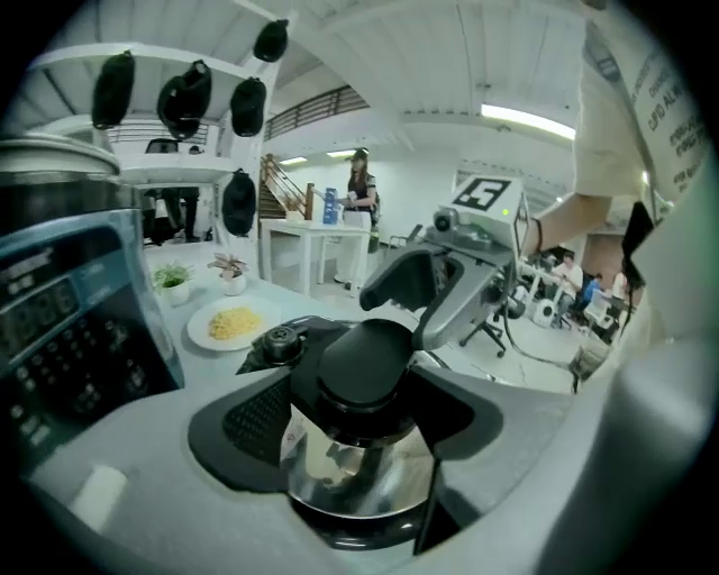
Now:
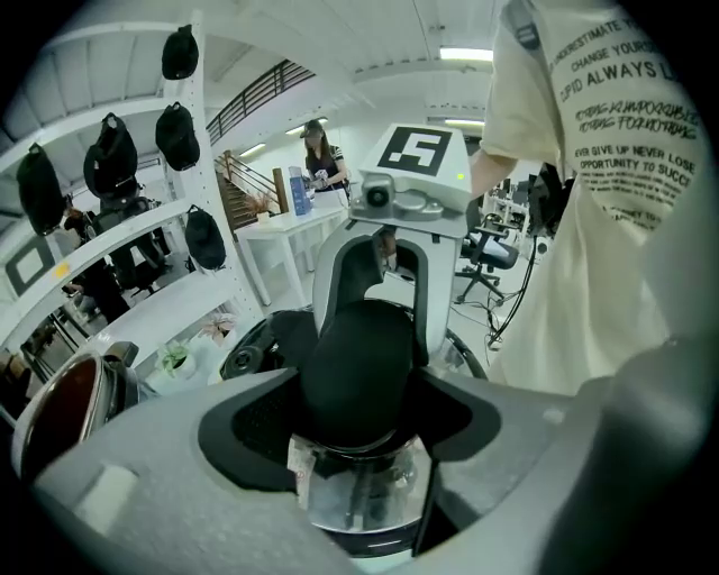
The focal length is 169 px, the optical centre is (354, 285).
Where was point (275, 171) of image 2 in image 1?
[309, 185]
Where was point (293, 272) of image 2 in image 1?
[306, 276]
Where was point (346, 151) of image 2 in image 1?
[379, 183]
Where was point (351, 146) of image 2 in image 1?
[385, 180]
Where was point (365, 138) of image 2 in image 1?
[399, 176]
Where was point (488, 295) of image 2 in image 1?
[489, 345]
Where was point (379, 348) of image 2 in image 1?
moved
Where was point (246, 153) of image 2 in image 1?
[286, 161]
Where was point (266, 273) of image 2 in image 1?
[277, 271]
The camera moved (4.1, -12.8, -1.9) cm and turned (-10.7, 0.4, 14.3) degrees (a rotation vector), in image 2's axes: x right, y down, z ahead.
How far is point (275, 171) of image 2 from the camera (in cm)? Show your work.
Match in image 1: (309, 185)
Lens distortion: too large to triangulate
Estimated depth ≈ 311.7 cm
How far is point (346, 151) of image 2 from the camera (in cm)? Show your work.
Match in image 1: (379, 183)
Lens distortion: too large to triangulate
Estimated depth ≈ 336.3 cm
